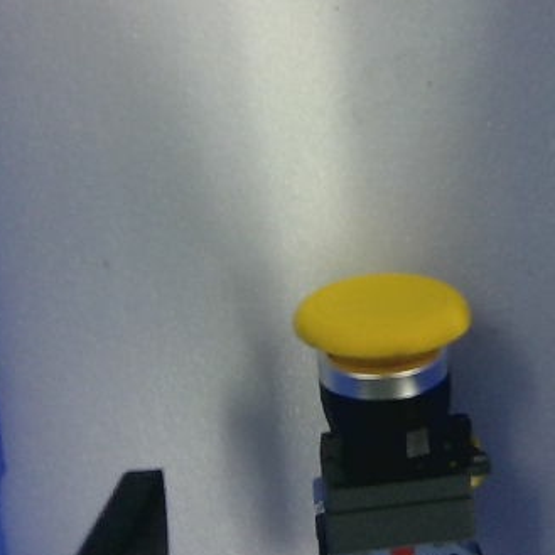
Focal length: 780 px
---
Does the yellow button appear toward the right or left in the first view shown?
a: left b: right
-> b
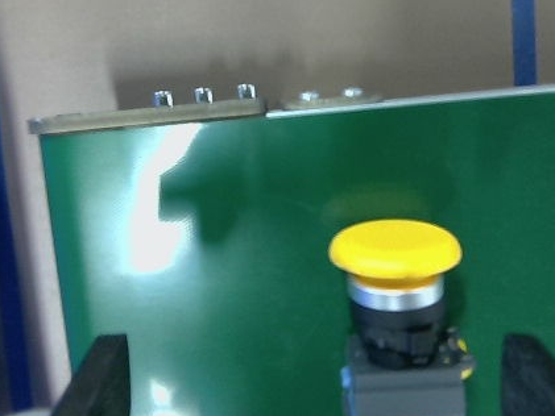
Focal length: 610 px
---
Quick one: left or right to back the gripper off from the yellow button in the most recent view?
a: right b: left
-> b
